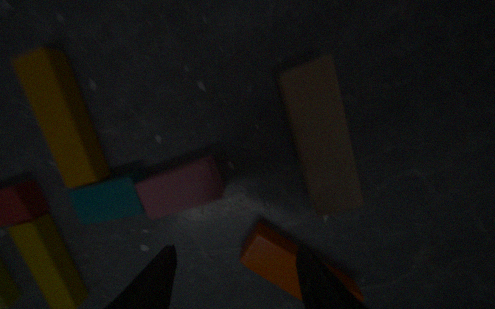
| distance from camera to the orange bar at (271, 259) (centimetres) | 13.0 |
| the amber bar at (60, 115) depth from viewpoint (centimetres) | 12.5 |
